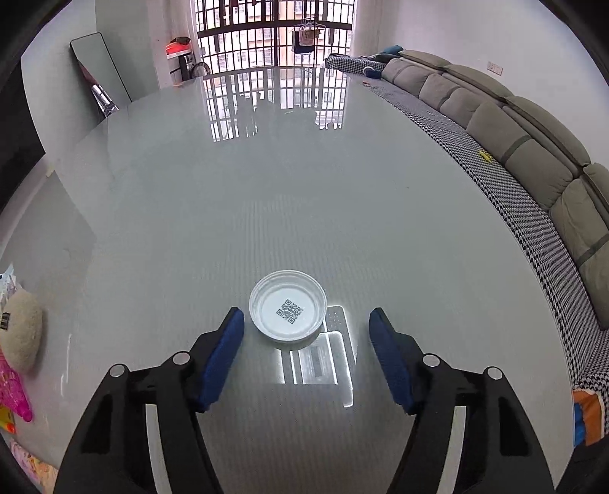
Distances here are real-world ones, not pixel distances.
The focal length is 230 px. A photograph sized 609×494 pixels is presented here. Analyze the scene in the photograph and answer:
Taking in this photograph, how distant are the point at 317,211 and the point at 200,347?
12.6 centimetres

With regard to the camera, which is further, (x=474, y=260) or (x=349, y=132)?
(x=349, y=132)

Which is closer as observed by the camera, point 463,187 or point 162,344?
point 162,344

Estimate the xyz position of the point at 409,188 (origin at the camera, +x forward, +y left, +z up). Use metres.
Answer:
(0.196, -0.097, 0.066)

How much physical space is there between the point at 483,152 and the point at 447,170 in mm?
1199

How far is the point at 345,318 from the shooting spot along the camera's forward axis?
0.125 metres

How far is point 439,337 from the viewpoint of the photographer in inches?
4.60

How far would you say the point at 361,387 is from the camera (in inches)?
4.05

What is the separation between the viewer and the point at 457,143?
38.10 inches

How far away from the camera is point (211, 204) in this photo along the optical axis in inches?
6.93

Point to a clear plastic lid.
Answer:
[288,306]

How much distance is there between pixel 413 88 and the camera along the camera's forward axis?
1.585 meters

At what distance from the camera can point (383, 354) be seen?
94mm

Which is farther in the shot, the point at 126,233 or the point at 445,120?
the point at 445,120

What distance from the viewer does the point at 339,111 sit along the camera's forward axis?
1.013 feet

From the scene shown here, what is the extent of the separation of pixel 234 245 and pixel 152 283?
64 mm

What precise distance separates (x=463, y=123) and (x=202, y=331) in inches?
73.70

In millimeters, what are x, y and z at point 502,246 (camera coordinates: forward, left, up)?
(160, -183, 11)
